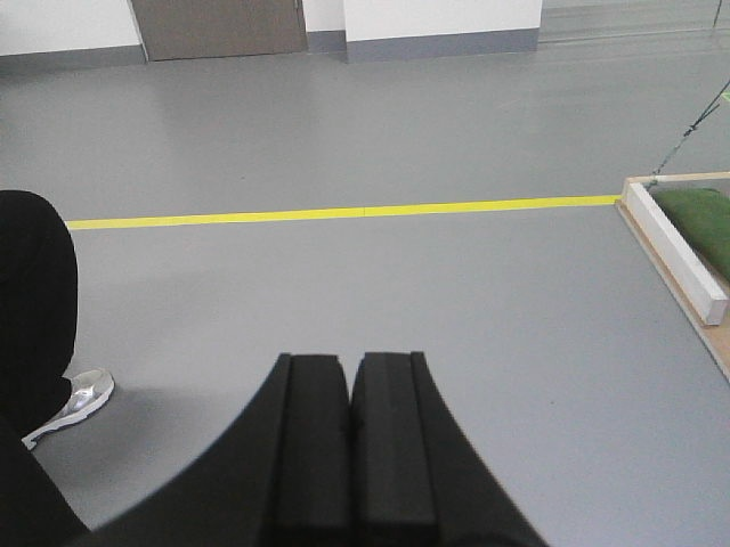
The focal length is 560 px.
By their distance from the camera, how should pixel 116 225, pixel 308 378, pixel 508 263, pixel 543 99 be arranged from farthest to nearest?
pixel 543 99
pixel 116 225
pixel 508 263
pixel 308 378

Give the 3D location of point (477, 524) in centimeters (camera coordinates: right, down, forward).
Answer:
(1.8, 4.0, 8.2)

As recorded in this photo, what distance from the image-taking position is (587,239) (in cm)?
153.7

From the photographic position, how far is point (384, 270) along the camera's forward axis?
1507 mm

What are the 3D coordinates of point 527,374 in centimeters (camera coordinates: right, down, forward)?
(36.6, 26.8, 118.7)

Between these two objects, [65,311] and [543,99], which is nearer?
[65,311]

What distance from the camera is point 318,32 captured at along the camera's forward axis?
9.967 feet

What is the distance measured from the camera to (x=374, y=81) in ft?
8.69

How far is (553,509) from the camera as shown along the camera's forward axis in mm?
953

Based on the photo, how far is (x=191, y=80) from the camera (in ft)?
9.55

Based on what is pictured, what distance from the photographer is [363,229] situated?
1.67 metres

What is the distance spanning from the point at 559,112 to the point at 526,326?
3.993 ft

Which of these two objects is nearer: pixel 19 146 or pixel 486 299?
pixel 486 299

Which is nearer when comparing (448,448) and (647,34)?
(448,448)

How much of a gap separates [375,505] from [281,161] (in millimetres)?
2049

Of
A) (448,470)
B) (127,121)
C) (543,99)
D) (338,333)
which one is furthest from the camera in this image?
(127,121)

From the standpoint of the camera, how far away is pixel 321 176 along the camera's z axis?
196.7cm

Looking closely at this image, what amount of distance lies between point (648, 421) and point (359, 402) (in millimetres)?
1150

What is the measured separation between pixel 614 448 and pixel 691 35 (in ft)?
8.19

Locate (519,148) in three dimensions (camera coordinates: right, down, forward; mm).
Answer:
(588, -345, 1993)

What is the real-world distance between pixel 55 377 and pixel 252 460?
113.0 centimetres

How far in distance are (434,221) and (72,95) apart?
2.18 meters

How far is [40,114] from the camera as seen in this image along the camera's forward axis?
2695 mm
